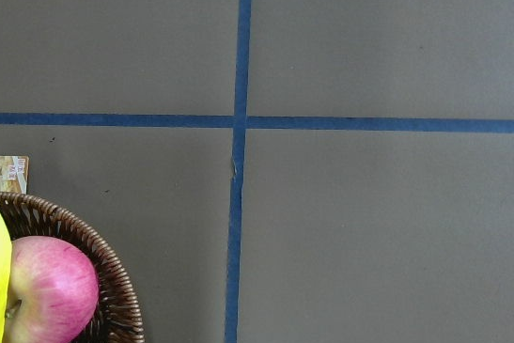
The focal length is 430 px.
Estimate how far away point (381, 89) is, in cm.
34.5
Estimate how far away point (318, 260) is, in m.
0.35
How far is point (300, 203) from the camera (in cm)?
35.2
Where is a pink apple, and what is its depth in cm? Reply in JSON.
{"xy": [54, 283], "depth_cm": 28.9}
